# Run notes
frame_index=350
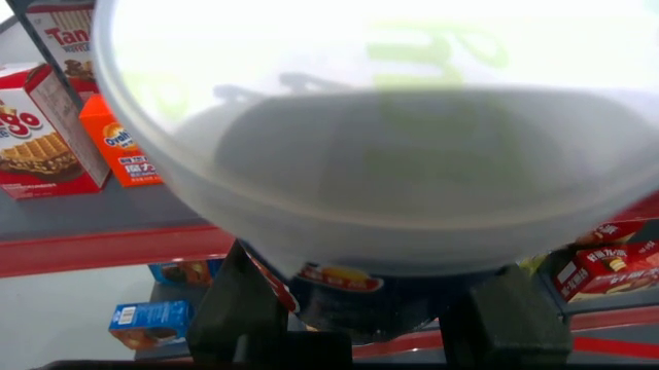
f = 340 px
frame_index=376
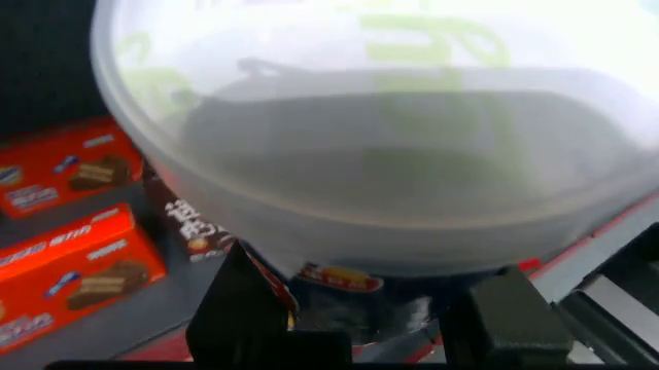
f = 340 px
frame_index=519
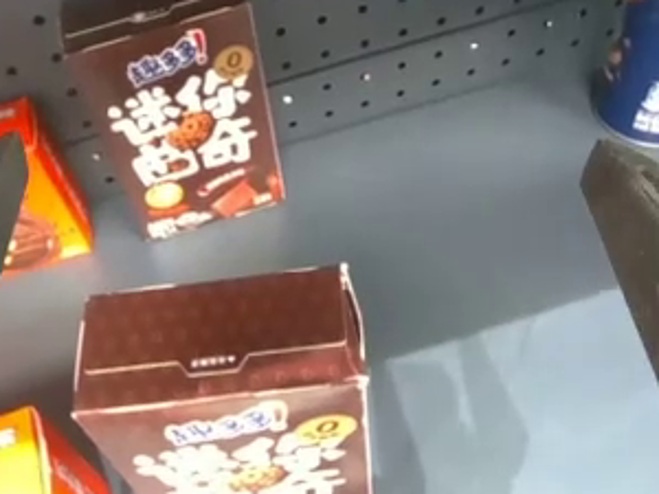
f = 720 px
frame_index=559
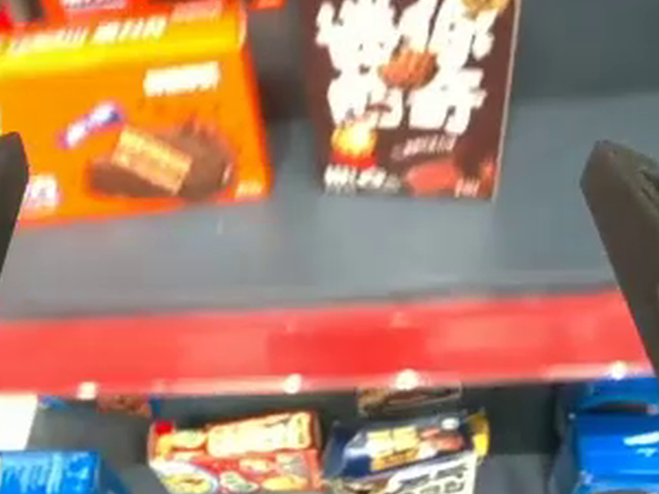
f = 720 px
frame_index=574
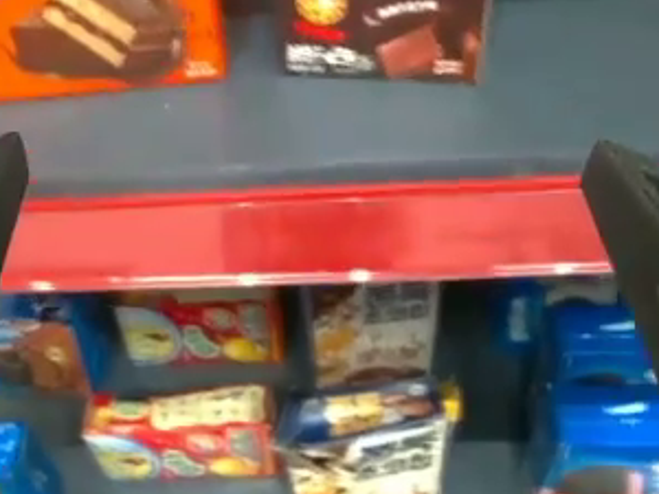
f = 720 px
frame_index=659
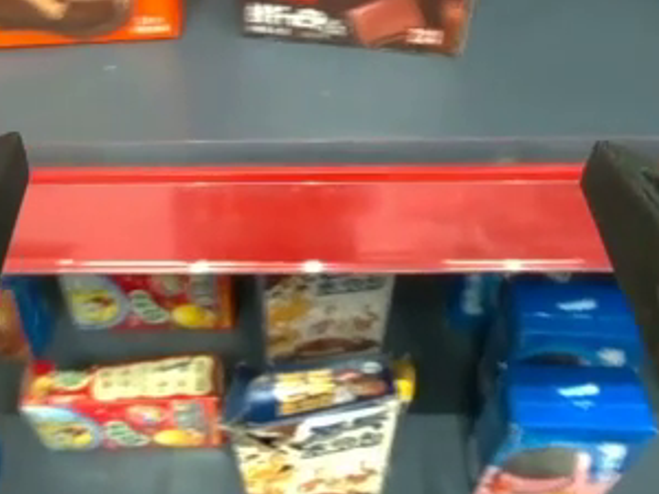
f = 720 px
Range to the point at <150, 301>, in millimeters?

609

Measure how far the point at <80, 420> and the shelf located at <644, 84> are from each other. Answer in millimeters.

443

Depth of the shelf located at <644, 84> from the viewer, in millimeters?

297

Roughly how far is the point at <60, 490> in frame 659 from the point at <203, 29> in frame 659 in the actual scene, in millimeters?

423

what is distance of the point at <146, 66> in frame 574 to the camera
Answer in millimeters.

321

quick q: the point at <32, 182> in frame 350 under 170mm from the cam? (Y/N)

N.

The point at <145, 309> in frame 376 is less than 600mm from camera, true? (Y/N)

Y.

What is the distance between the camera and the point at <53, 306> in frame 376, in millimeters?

338

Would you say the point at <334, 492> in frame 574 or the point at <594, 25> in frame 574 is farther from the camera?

point at <334, 492> in frame 574

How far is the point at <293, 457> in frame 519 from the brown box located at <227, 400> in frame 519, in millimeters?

54

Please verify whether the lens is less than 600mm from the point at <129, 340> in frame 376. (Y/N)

Y.

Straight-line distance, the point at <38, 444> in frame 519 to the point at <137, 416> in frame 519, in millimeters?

68

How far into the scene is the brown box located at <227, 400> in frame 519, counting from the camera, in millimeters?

214

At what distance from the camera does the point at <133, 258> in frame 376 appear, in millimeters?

352

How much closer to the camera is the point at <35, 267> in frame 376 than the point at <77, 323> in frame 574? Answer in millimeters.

292

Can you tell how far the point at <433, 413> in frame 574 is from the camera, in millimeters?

503

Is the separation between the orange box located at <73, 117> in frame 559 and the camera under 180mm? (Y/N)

N.

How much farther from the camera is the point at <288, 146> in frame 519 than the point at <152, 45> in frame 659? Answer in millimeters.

192

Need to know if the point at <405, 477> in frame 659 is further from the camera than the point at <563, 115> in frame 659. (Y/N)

Y.

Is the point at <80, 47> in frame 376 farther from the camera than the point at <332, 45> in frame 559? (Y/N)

Y.

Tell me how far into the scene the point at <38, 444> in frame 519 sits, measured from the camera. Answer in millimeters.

258

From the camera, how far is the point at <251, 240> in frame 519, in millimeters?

440

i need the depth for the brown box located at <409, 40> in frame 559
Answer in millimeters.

307

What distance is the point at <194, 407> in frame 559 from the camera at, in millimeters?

707

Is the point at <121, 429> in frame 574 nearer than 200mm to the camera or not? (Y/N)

N.

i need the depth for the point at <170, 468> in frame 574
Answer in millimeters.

597

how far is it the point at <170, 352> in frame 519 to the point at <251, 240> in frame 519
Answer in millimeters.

224

